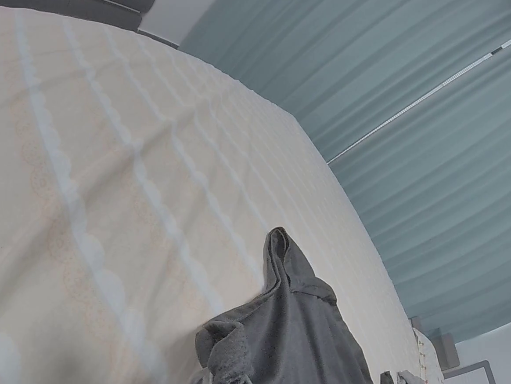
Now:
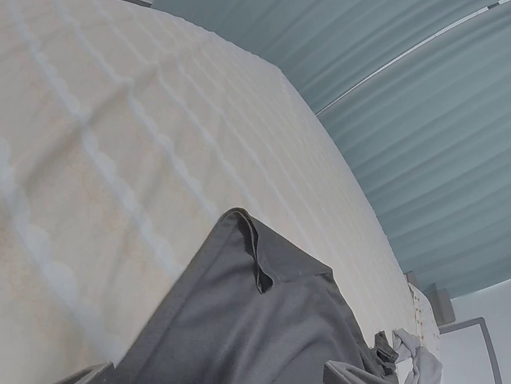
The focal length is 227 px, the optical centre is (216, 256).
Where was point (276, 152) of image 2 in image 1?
[292, 196]
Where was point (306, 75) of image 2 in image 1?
[318, 124]
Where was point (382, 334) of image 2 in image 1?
[387, 373]
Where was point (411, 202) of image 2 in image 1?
[416, 247]
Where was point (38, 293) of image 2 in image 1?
[89, 295]
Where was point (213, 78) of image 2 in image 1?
[239, 125]
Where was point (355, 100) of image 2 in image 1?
[364, 149]
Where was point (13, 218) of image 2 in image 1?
[72, 225]
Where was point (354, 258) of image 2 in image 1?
[361, 299]
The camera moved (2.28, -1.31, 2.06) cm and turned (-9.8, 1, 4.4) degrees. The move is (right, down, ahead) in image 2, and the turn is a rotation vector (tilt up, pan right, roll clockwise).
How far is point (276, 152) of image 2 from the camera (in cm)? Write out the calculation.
Same point in image 1: (292, 196)
Lens distortion: too large to triangulate
Depth by eye ~ 39.8 cm
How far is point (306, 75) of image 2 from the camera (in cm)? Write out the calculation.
Same point in image 1: (318, 124)
Lens distortion: too large to triangulate
Depth by eye ~ 109.7 cm
